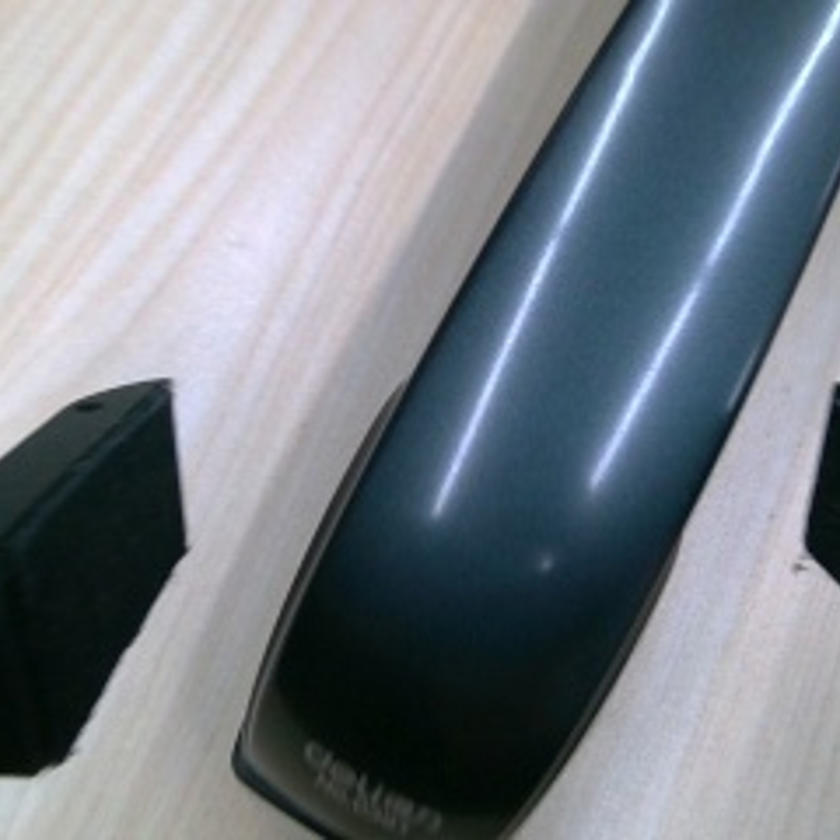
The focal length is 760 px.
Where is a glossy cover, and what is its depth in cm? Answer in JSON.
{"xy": [491, 547], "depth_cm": 9.5}
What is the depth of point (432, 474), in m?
0.097
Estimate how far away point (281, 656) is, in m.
0.104
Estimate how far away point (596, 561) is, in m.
0.096
